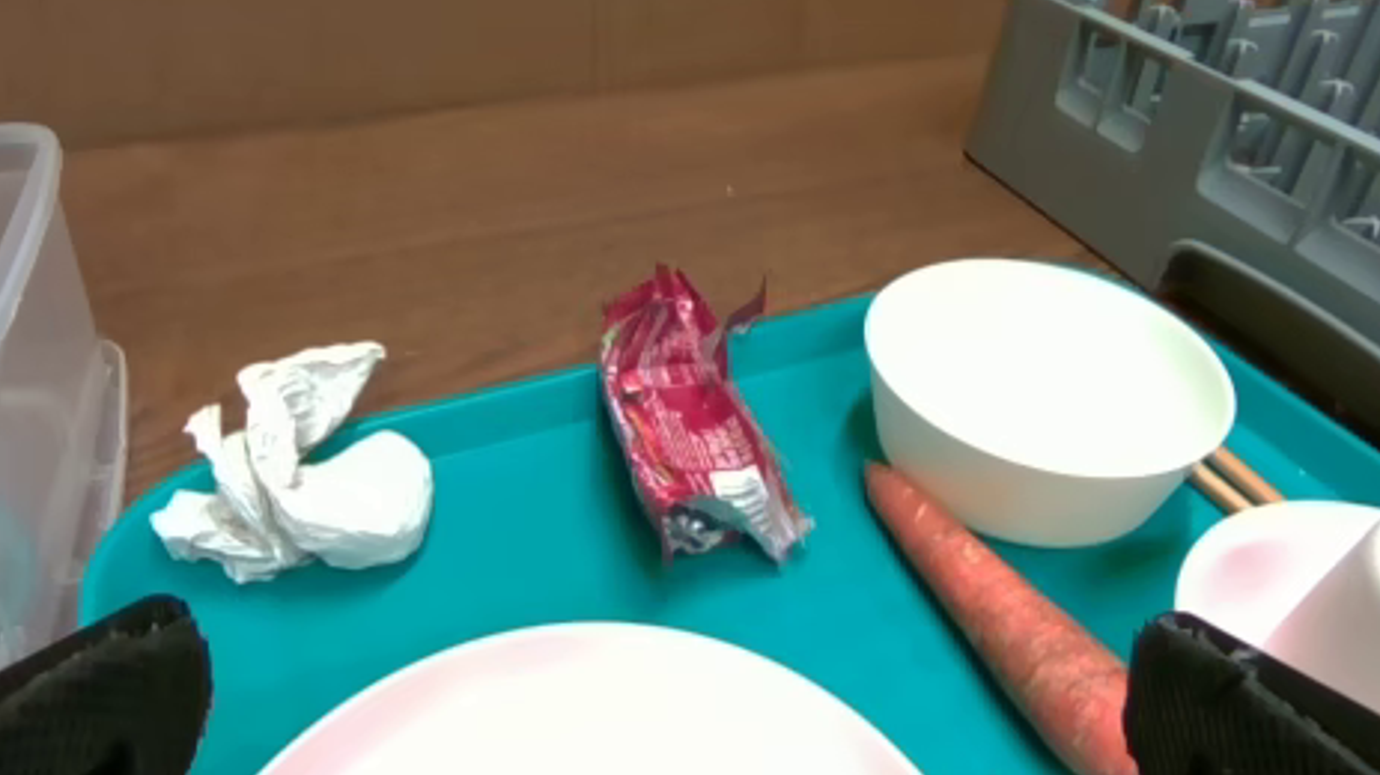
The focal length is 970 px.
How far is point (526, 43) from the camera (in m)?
0.604
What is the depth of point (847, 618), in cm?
29.3
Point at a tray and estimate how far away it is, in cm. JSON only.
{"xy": [537, 555], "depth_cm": 31.1}
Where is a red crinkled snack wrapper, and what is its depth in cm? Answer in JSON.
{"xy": [710, 484], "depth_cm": 32.4}
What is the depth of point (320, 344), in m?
0.406
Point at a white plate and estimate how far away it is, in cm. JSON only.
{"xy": [618, 731], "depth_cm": 25.0}
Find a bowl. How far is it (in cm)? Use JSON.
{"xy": [1056, 397], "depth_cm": 35.4}
